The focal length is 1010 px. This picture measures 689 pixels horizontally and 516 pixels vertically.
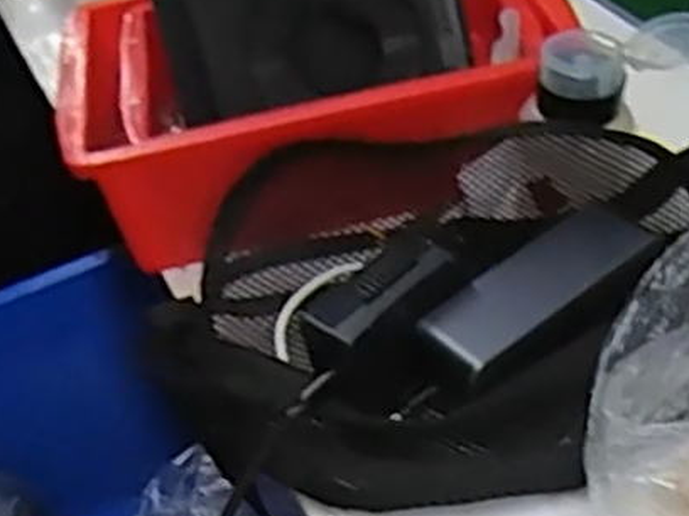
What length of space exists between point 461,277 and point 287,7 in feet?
0.69

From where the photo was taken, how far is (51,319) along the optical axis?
2.856ft

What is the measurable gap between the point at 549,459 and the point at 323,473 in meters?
0.10

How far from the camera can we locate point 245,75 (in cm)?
59.8

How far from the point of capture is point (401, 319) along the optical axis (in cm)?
45.8

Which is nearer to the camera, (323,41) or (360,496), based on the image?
(360,496)

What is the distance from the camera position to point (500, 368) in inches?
17.42

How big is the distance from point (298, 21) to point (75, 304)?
0.38m

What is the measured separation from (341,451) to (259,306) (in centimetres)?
10.5

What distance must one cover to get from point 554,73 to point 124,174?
0.753 ft

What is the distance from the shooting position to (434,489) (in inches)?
17.35

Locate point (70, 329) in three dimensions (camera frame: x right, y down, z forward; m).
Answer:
(-0.220, 0.061, 0.876)

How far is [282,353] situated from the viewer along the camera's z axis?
0.48 metres

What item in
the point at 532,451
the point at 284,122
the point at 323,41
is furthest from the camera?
the point at 323,41

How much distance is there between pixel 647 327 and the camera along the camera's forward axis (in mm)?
435

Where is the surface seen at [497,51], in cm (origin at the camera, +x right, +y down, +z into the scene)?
(9.0, -12.1, 59.7)

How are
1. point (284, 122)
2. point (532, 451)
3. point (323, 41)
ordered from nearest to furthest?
point (532, 451) → point (284, 122) → point (323, 41)

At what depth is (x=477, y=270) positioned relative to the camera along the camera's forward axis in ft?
1.55

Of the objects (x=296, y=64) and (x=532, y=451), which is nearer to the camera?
(x=532, y=451)

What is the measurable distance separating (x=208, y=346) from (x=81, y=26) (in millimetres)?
270

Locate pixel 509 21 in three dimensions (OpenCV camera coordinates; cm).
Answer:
(9.6, -13.7, 58.9)

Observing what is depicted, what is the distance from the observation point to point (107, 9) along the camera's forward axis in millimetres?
685
